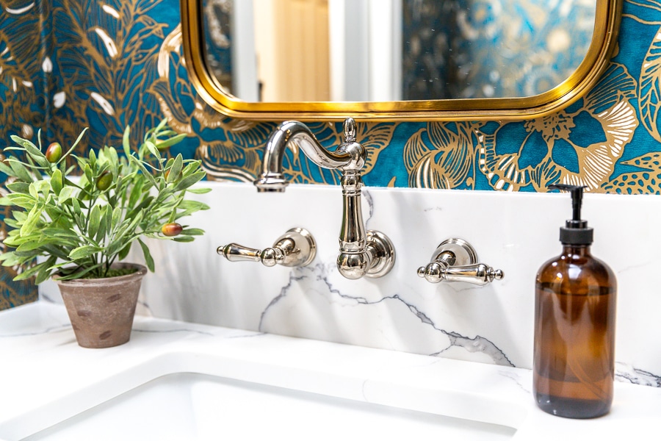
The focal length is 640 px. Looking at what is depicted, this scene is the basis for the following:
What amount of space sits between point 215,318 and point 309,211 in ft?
0.86

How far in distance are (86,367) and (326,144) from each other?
1.54ft

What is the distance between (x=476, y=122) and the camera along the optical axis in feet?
2.85

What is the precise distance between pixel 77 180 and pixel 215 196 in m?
0.31

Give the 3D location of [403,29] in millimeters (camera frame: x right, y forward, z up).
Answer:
(101, 889, 263)

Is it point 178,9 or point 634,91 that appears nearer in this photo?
point 634,91

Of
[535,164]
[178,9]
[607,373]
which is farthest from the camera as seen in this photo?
[178,9]

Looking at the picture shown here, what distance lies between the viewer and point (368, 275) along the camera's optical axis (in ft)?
3.07

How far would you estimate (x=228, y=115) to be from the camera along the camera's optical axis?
1025 mm

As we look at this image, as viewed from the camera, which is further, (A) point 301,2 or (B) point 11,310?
(B) point 11,310

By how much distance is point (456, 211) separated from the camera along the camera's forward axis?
872mm

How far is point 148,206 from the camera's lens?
0.99 meters

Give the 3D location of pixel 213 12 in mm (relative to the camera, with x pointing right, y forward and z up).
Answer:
(-187, 1029, 333)

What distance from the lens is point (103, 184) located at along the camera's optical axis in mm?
962

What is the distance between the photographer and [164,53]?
42.8 inches

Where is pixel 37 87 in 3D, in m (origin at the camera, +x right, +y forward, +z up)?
(-0.54, 1.19, 0.25)

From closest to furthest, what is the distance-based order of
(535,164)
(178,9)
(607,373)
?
1. (607,373)
2. (535,164)
3. (178,9)

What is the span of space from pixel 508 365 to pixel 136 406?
0.51 m

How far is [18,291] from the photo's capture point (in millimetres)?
1192

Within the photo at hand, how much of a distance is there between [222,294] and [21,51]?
0.57 meters

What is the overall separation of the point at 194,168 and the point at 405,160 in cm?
31

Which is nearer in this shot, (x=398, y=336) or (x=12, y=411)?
(x=12, y=411)

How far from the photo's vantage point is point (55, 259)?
986mm
